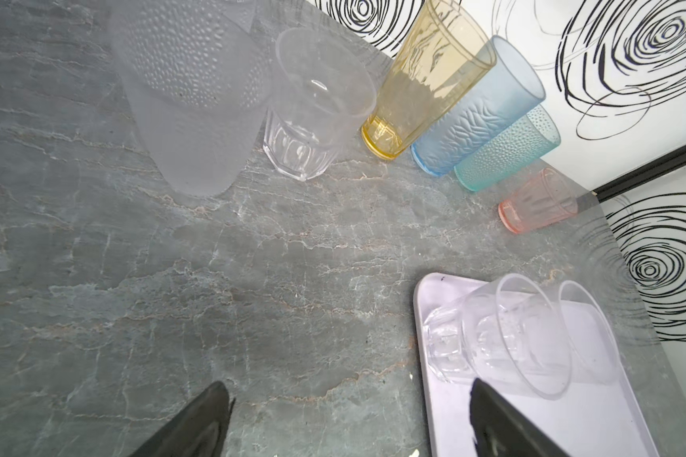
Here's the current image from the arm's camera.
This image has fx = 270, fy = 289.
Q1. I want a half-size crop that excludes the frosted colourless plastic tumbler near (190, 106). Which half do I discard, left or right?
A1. left

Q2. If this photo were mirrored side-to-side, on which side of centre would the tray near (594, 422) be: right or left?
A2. left

